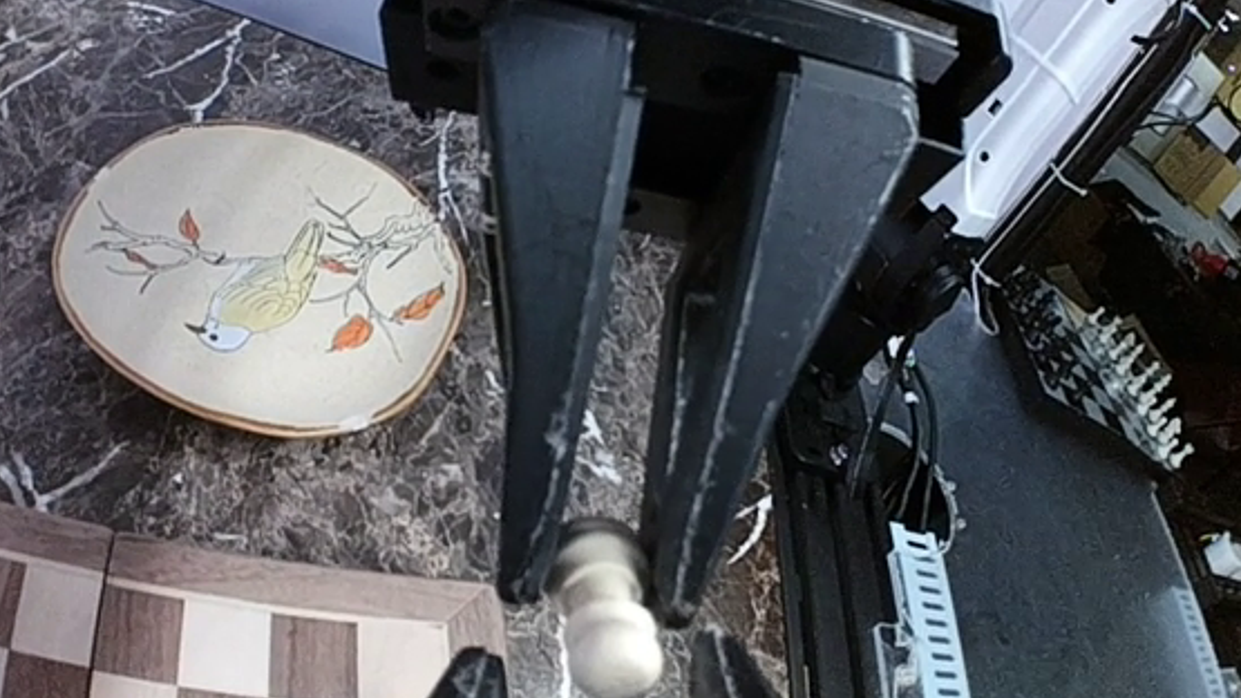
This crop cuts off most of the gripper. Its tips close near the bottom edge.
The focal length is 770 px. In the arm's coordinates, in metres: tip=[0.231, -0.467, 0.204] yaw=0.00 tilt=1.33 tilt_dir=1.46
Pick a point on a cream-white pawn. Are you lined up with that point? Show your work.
Cream-white pawn: at (598, 571)
Spot straight below the gripper: (600, 673)
Gap right in the image ~ -0.005 m
Gap up in the image ~ 0.010 m
Image right, in the arm's axes = (cos(yaw), sin(yaw)) = (cos(0.00), sin(0.00)) = (1.000, 0.000)
Image up, in the arm's axes = (-sin(yaw), cos(yaw)) = (0.000, 1.000)
Move = gap right * image right + gap up * image up = -0.005 * (1.000, 0.000) + 0.010 * (0.000, 1.000) = (-0.005, 0.010) m
New position = tip + move = (0.231, -0.467) + (-0.005, 0.010) = (0.226, -0.457) m
Distance to move = sqrt((-0.005)**2 + 0.010**2) = 0.011 m
Lined up (within 0.02 m)? 0.011 < 0.02, so yes
